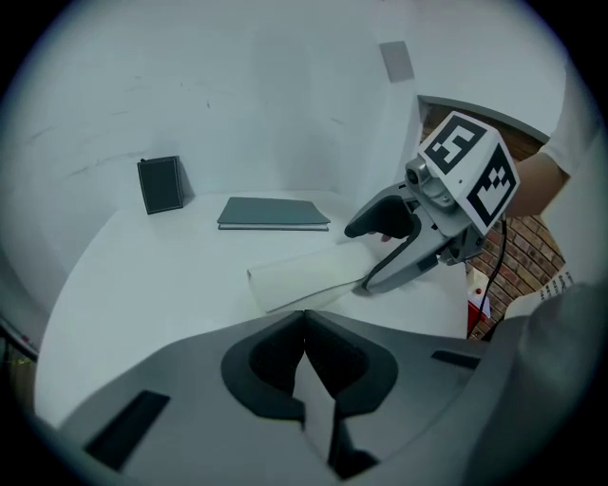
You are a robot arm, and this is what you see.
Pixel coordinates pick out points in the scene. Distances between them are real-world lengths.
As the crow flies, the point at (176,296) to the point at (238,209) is 21.1 cm.
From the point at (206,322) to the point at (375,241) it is 31.2 cm.
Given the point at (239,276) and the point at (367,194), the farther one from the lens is the point at (367,194).
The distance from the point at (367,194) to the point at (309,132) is 56.0 cm.
